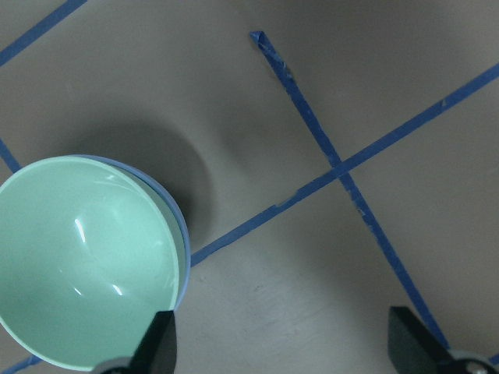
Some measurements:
What is the Euclidean distance from the gripper fingertips to the green bowl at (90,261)? Answer in cm. Say it as you would aloud. twenty-two centimetres
